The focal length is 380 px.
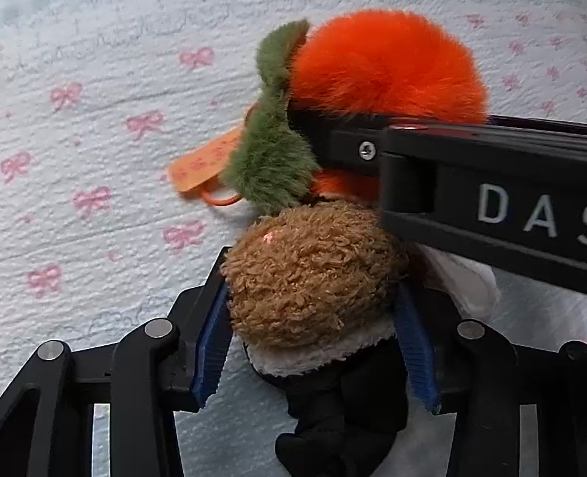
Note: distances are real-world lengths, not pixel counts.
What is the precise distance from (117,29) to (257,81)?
7.2 centimetres

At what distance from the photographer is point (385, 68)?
0.331 feet

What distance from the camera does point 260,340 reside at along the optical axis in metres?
0.102

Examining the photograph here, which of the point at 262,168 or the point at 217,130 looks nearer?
the point at 262,168

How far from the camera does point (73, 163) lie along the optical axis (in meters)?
0.132

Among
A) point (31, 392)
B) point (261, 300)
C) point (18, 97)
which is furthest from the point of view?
point (18, 97)

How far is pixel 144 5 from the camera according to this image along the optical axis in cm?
14.3

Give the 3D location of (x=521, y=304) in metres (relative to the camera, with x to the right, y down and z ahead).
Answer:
(0.127, 0.043, 0.185)

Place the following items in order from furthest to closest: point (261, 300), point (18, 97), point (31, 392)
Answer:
point (18, 97)
point (261, 300)
point (31, 392)

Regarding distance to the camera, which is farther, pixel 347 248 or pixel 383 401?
pixel 383 401

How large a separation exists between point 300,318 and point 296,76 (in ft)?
0.227

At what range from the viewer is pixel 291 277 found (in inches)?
3.86

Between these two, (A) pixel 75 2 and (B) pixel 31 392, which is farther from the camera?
(A) pixel 75 2

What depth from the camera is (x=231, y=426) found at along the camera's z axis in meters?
0.138

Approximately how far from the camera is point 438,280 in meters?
0.113

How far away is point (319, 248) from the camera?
0.327 ft

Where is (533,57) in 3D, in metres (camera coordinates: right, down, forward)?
(0.175, -0.123, 0.210)

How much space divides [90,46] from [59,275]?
0.099m

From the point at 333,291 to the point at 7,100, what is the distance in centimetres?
15.7

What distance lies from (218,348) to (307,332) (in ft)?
0.080

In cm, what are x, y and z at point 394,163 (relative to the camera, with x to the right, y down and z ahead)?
(1.6, -1.2, 5.8)

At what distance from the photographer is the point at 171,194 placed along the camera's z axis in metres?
0.142

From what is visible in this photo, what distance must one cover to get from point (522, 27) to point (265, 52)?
0.746ft
